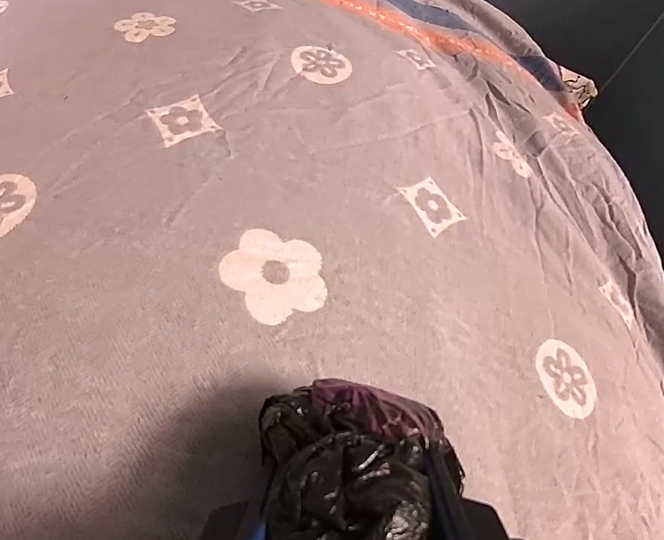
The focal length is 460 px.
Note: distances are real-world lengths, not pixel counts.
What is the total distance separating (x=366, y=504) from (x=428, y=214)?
19.0cm

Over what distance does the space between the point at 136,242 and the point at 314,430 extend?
0.11 metres

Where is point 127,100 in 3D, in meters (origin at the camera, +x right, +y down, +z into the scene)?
(-0.112, -0.099, 0.224)

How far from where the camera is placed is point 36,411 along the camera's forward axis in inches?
4.49

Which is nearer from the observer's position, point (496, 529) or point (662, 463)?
point (496, 529)

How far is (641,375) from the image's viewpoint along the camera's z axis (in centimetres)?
24.5

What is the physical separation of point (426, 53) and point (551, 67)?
24.9 cm

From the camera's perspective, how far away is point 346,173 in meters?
0.24

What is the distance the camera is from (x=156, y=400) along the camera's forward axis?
0.13 metres

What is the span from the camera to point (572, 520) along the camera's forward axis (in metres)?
0.16

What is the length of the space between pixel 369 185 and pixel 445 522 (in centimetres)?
19.3

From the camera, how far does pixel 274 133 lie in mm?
244

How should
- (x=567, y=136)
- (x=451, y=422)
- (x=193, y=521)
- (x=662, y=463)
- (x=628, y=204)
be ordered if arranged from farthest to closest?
1. (x=567, y=136)
2. (x=628, y=204)
3. (x=662, y=463)
4. (x=451, y=422)
5. (x=193, y=521)

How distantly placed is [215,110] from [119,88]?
60mm

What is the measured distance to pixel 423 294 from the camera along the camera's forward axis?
211 mm

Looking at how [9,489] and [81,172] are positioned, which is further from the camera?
[81,172]

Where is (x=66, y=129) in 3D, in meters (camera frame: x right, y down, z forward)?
(-0.135, -0.078, 0.198)

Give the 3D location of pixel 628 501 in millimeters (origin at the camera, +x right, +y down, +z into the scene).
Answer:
(152, 110, 173)

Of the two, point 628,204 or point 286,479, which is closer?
point 286,479

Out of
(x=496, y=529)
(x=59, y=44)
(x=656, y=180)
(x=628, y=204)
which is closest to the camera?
(x=496, y=529)

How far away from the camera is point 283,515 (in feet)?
0.29

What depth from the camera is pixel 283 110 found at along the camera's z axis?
25.8 centimetres

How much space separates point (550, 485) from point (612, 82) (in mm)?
1537
